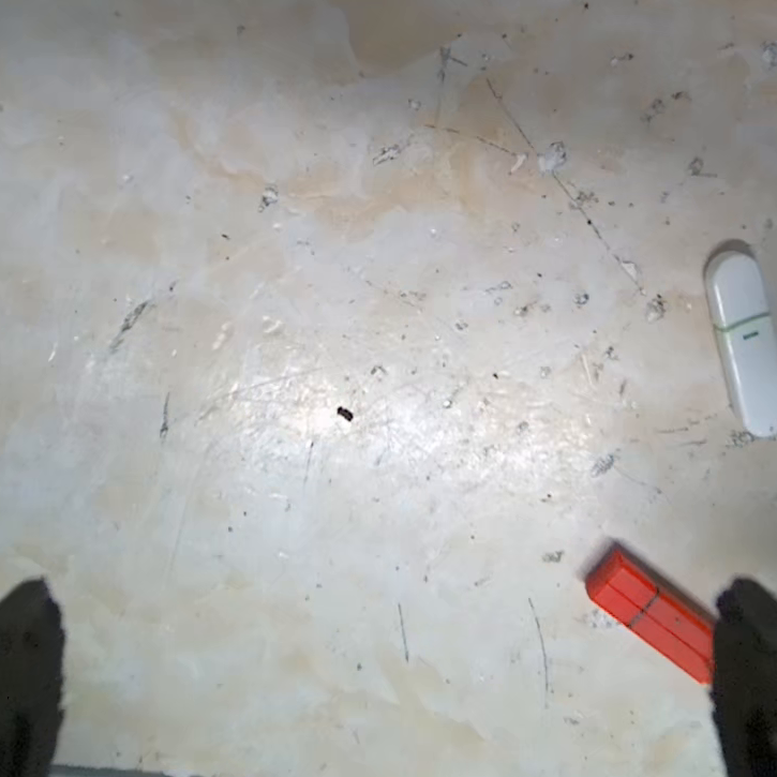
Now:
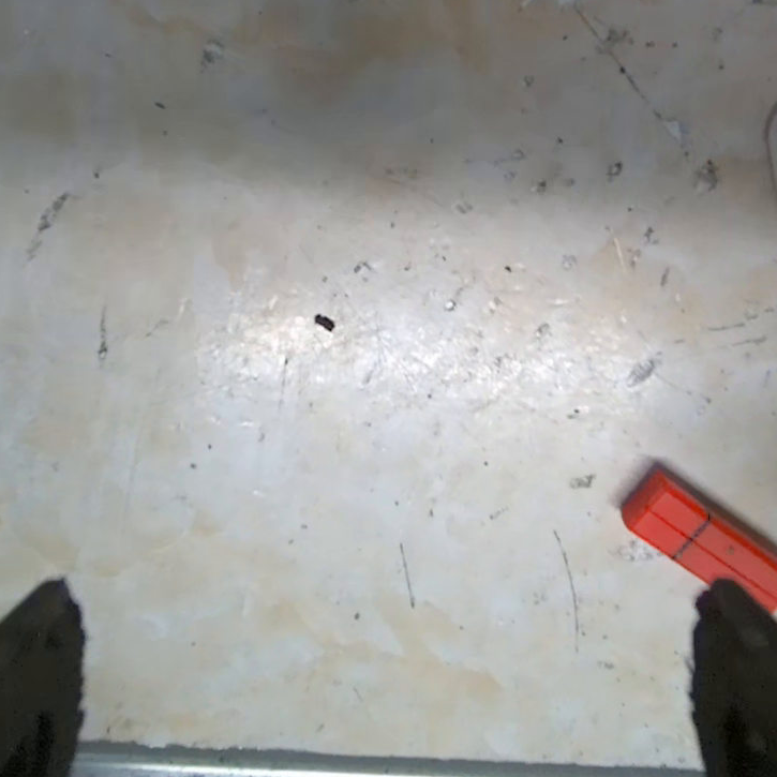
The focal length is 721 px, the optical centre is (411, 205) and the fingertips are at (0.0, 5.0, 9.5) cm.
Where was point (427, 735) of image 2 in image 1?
out of view
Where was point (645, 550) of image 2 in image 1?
[605, 619]
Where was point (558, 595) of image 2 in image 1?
[531, 656]
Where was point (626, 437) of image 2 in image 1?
[590, 520]
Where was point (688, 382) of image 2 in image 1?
[642, 475]
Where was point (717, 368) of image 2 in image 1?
[666, 464]
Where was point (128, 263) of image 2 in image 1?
[190, 359]
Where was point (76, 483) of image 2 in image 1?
[132, 540]
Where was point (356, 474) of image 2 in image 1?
[364, 542]
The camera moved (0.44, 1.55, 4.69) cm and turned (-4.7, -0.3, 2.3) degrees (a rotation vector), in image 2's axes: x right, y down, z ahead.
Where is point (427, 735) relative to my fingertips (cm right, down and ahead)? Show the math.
In image 1: out of view, so can't triangulate
Estimated depth ≈ 21.5 cm
Right of the camera ≈ 0.5 cm
Down from the camera ≈ 14.8 cm
Offset = (right, down, depth) - fingertips = (0.5, 14.8, 21.5) - (0.0, 5.0, 9.5) = (0.5, 9.8, 12.0) cm
Between the fingers? no
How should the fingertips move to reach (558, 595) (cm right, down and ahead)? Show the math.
In image 1: (531, 656)
Lens distortion: small, but non-square pixels can throw off triangulation
Estimated depth ≈ 20.9 cm
Right of the camera ≈ 4.3 cm
Down from the camera ≈ 10.6 cm
Offset = (right, down, depth) - fingertips = (4.3, 10.6, 20.9) - (0.0, 5.0, 9.5) = (4.3, 5.6, 11.4) cm
Between the fingers? no
